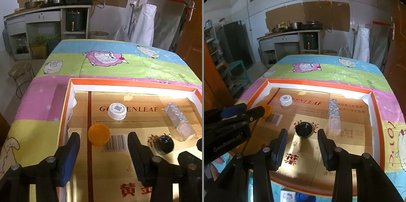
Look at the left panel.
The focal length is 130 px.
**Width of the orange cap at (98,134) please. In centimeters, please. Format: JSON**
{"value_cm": 3.2}

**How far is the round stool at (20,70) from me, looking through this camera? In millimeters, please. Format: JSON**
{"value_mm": 914}

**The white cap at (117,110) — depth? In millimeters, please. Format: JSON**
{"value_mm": 200}

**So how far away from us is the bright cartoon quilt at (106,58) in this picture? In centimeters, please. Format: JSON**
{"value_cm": 35.8}

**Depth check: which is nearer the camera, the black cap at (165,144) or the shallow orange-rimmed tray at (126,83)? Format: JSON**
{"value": "black cap"}

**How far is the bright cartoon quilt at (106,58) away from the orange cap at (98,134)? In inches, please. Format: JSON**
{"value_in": 10.2}

